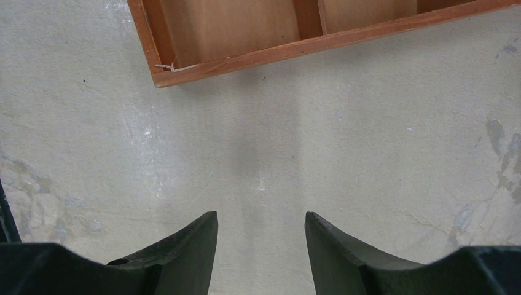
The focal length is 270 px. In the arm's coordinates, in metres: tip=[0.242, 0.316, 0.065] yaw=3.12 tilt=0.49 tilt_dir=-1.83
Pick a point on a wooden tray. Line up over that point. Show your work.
Wooden tray: pixel (209, 38)
Spot straight below the gripper: (251, 179)
Error right in the picture ~ -0.026 m
Error up in the picture ~ 0.097 m
Picture right, in the arm's axes = (cos(yaw), sin(yaw)) = (cos(3.12), sin(3.12)) = (-1.000, 0.022)
Picture up, in the arm's axes = (-sin(yaw), cos(yaw)) = (-0.022, -1.000)
Move = error right * picture right + error up * picture up = -0.026 * (-1.000, 0.022) + 0.097 * (-0.022, -1.000) = (0.024, -0.098) m
New position = tip + move = (0.242, 0.316) + (0.024, -0.098) = (0.266, 0.218) m
Length of the move = sqrt(0.024**2 + (-0.098)**2) = 0.101 m
Already lined up (within 0.02 m)? 0.101 >= 0.02, so no
